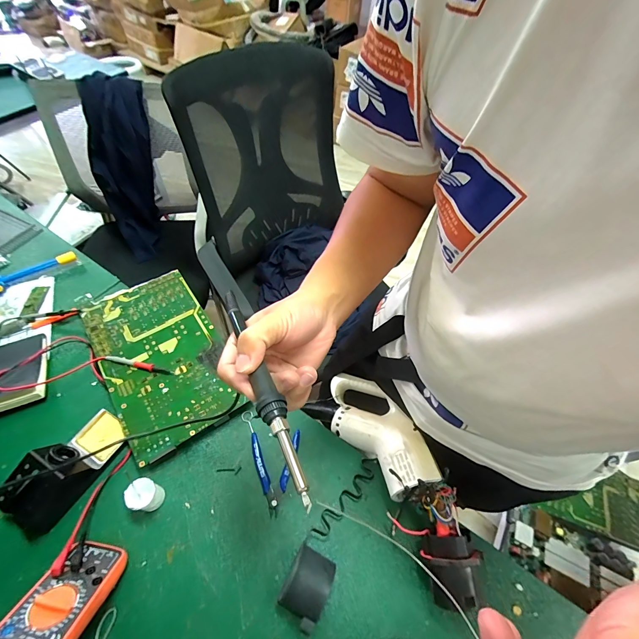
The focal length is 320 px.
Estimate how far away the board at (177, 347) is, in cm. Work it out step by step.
Edge pixels: (116, 292), (175, 450)
Real size ≈ 30.8 cm
Size in the image = √((175 − 116)² + (450 − 292)²) = 169 px
Distance = focal length × real size ÷ size in the image = 320 × 30.8 ÷ 169 = 58.3 cm
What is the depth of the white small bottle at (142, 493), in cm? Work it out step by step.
Edge pixels: (123, 495), (165, 495)
Real size ≈ 6.0 cm
Size in the image = 165 − 123 = 42 px
Distance = focal length × real size ÷ size in the image = 320 × 6.0 ÷ 42 = 45.7 cm
